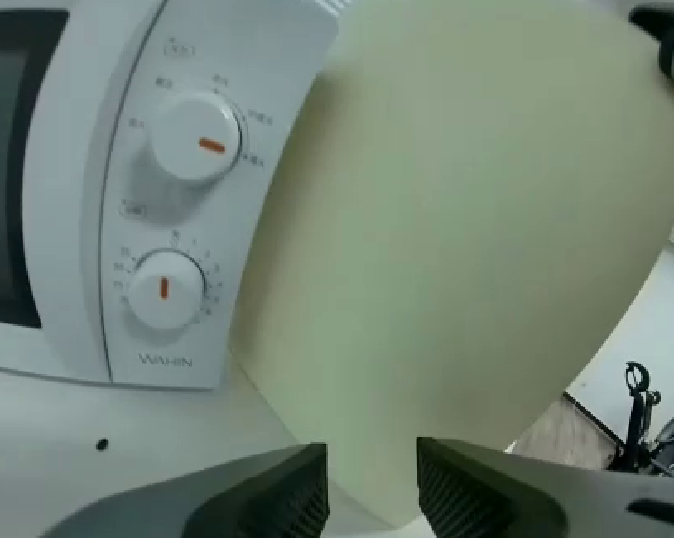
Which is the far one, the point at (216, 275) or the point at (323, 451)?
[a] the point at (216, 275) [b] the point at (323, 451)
a
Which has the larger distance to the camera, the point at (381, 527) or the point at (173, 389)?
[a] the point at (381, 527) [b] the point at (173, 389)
b
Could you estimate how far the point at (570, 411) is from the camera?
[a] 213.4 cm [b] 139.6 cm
a
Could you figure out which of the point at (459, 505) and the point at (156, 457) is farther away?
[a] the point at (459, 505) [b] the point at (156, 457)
b
